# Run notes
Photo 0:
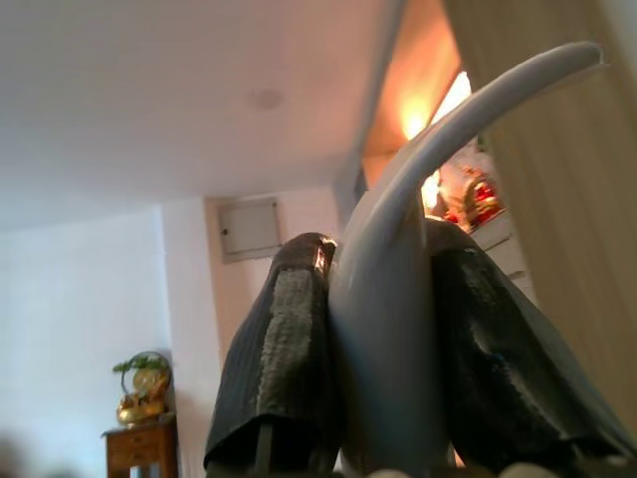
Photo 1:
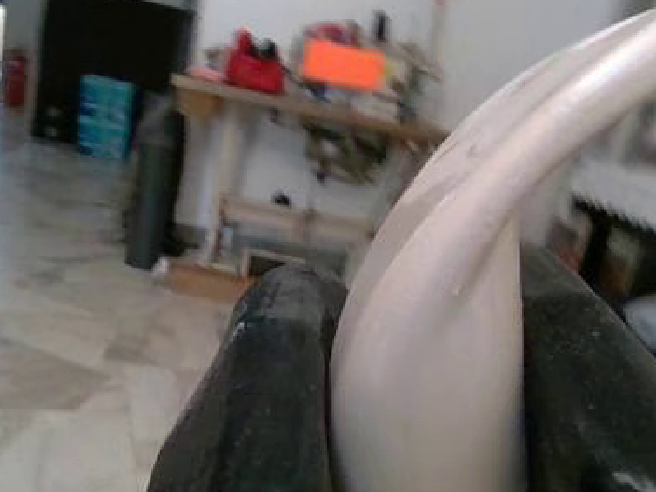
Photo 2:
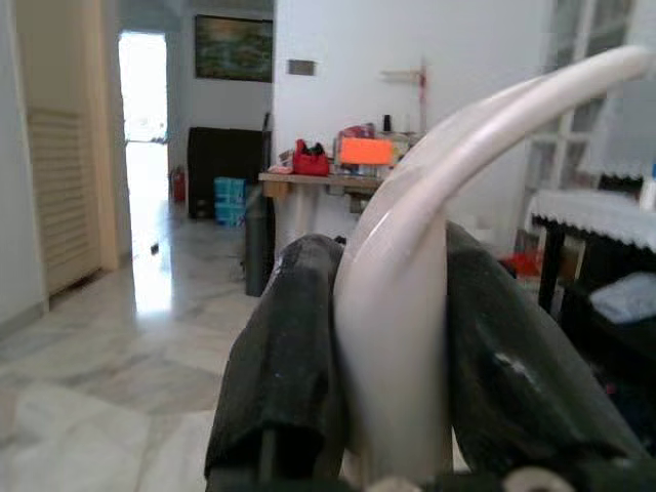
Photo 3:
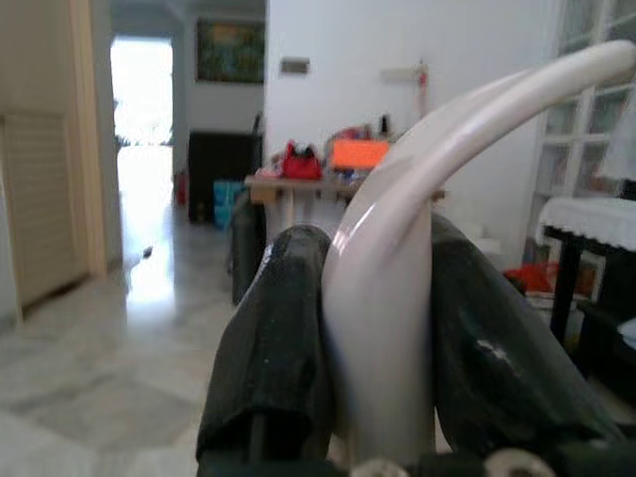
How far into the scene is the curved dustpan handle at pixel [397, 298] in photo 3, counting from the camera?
2.5 inches
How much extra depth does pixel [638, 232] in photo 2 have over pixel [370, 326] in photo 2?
43.9 inches
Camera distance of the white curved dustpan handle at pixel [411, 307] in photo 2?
2.5 inches
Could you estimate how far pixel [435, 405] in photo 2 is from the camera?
2.6 inches
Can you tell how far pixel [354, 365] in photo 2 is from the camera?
2.6 inches
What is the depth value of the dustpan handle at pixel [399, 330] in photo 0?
2.5 inches
